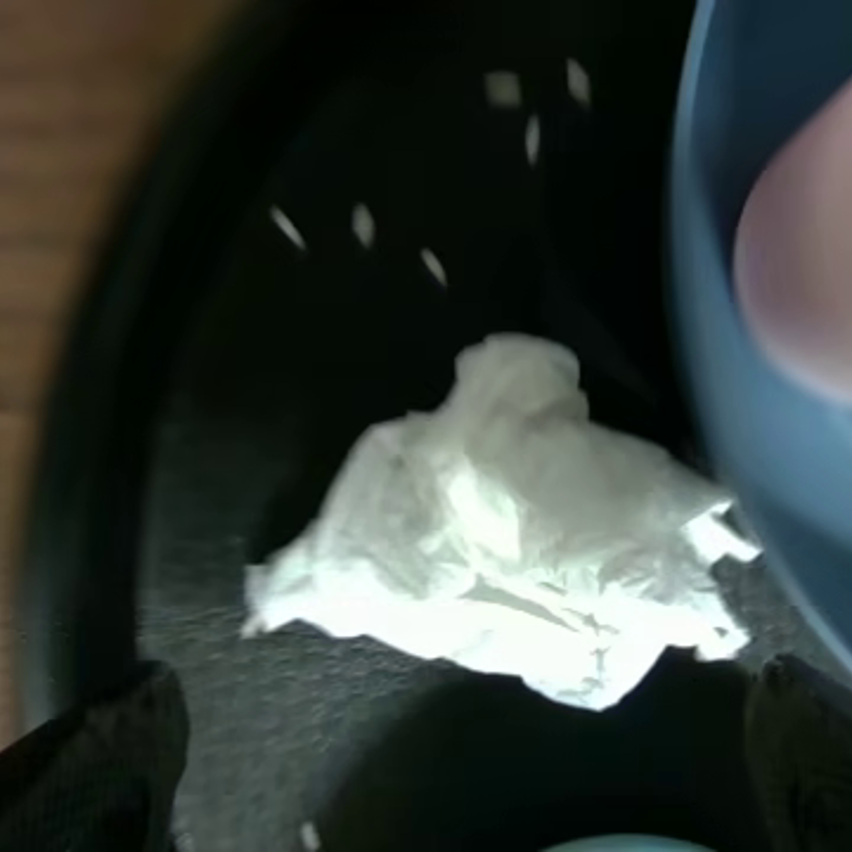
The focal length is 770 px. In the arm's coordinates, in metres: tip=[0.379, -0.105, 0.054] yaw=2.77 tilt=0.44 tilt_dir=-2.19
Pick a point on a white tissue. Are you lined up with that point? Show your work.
White tissue: pixel (514, 543)
Going straight down, the gripper lands at: (435, 610)
Offset right in the picture ≈ 0.013 m
Offset up in the picture ≈ 0.013 m
Picture right, in the arm's axes = (cos(yaw), sin(yaw)) = (cos(2.77), sin(2.77)) = (-0.932, 0.363)
Picture up, in the arm's axes = (-sin(yaw), cos(yaw)) = (-0.363, -0.932)
Move = offset right × picture right + offset up × picture up = 0.013 × (-0.932, 0.363) + 0.013 × (-0.363, -0.932) = (-0.017, -0.007) m
New position = tip + move = (0.379, -0.105) + (-0.017, -0.007) = (0.362, -0.112) m
Distance to move = √((-0.017)² + (-0.007)²) = 0.018 m
Lined up (within 0.02 m)? 0.018 < 0.02, so yes
